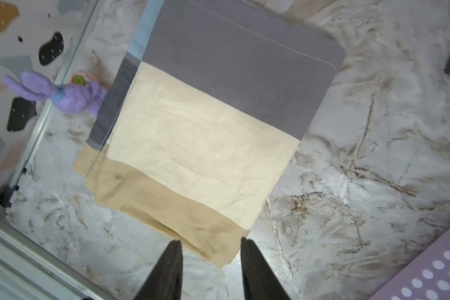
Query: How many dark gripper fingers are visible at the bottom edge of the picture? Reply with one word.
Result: Two
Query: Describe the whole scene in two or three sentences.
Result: A folded cloth with grey, cream and tan sections lies on a pale, marbled surface with brownish veins. A small purple rabbit-like toy sits to its left, near a panel with dark and tan blotches, and a purple object with white dots is at the lower right. Two dark gripper fingers reach in from the bottom edge.
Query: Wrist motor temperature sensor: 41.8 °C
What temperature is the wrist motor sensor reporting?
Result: The wrist motor sensor reports 41.8 °C.
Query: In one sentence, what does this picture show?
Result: It shows a robot gripper's view of a folded, colour-blocked cloth on a marbled surface, with a purple toy off to one side.
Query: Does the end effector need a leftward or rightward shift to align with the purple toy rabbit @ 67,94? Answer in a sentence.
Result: I'd say left.
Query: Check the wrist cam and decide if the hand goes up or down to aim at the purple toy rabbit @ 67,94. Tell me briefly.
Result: Should be up.
